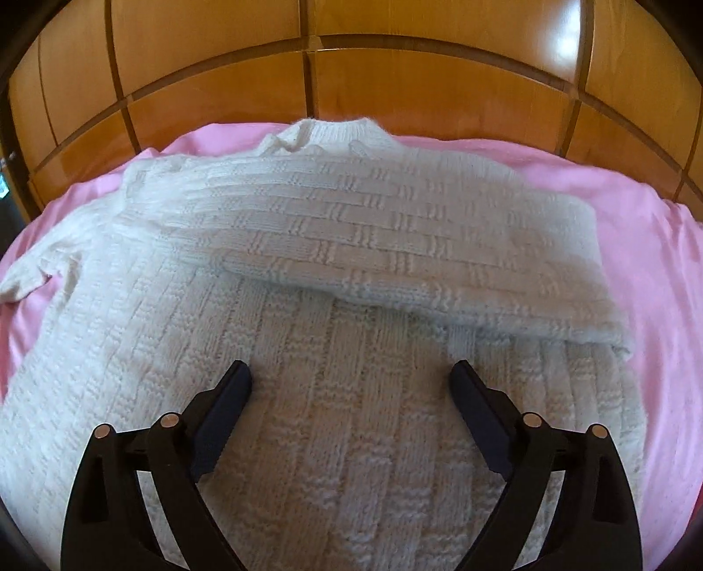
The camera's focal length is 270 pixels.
Q: Camera-to-cream knitted sweater @ (x=334, y=395) range? (Unit: centimetres)
A: 10.3 centimetres
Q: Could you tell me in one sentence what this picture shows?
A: A two-fingered black gripper is held over a pale knitted garment, partly folded over itself, lying on pink fabric in front of a glossy brown panelled surface.
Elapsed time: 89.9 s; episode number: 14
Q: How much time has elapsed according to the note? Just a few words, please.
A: 89.9 s
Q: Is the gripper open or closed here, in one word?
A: Open
Q: Depth reading at the glossy wooden panelled headboard @ (x=351, y=66)? (Unit: centimetres)
A: 27.1 centimetres
Q: Estimate the extra distance from the camera to pixel (x=402, y=92) compared with pixel (x=200, y=277). (Unit: centimetres)
A: 15.4 centimetres
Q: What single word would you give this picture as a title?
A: Knitwear
